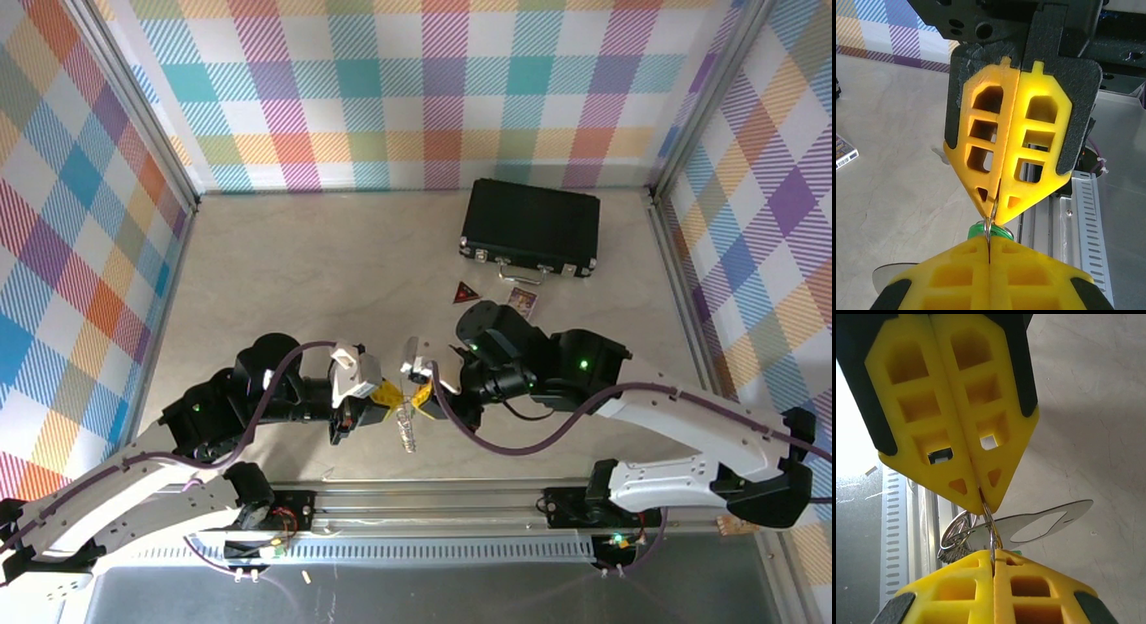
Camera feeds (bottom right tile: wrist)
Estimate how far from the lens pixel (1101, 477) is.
37.4 cm
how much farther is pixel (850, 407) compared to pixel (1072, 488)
9.8 cm
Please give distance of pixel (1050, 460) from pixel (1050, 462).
0.3 cm
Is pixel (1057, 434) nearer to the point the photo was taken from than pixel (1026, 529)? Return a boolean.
False
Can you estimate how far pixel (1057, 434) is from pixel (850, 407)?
37.9 cm
